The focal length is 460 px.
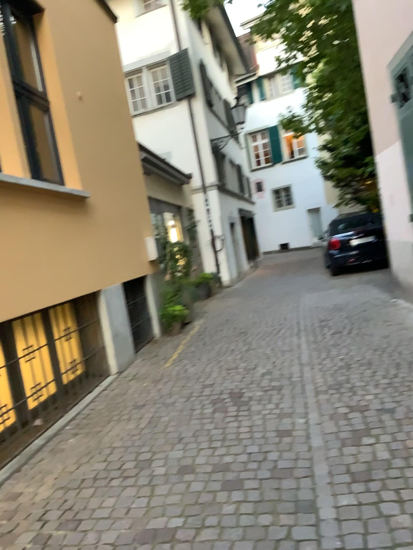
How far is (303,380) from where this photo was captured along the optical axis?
4133 millimetres

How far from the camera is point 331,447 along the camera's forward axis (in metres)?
2.82

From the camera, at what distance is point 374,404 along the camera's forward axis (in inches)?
131

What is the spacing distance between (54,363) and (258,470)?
7.46 feet

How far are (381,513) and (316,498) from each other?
323 millimetres

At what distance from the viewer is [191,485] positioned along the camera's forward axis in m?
2.62

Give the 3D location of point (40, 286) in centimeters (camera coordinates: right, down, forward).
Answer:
(-142, 14, 398)

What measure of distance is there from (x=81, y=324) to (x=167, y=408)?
1.39 meters

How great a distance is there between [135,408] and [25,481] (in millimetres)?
1210

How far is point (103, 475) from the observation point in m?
2.90

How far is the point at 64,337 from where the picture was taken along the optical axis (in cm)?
437

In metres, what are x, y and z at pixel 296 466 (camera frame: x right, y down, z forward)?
(0.53, 1.14, 2.66)

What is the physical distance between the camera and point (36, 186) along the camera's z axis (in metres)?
4.16

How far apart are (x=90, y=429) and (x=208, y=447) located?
3.69 feet

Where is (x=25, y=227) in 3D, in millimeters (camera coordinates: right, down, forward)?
(-1524, -350, 3908)

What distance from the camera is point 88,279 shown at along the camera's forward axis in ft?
16.3

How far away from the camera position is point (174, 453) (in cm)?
305
